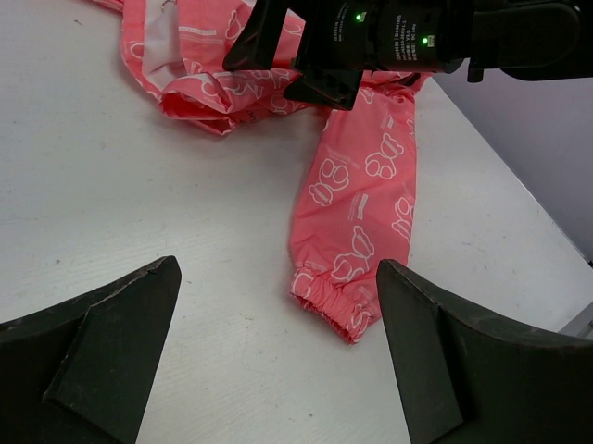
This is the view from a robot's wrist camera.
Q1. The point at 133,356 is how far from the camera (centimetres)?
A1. approx. 10.9cm

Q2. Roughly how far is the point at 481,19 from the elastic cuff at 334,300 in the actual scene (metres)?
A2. approx. 0.223m

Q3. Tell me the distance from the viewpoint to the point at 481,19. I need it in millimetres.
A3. approx. 216mm

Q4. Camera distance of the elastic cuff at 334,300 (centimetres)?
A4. approx. 31.0cm

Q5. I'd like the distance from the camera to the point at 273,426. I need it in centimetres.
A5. approx. 26.0cm

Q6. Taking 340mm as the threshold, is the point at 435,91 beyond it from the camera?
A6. yes

